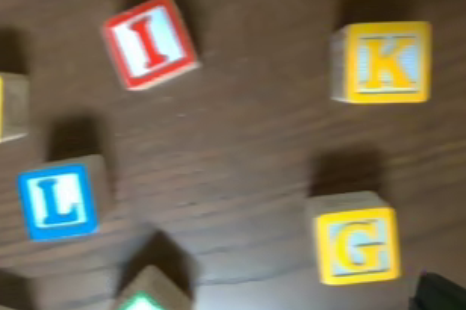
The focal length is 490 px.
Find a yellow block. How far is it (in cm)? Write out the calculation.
Pixel: (388, 46)
Edge pixels: (345, 62), (430, 62)
Size in pixels = 430 - 345 = 85 px
Physical size ≈ 3.1 cm
Depth = focal length × physical size / size in pixels = 490 × 3.1 / 85 = 17.9 cm
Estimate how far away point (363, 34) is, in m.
0.186
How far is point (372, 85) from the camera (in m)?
0.188
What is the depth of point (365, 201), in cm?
20.4
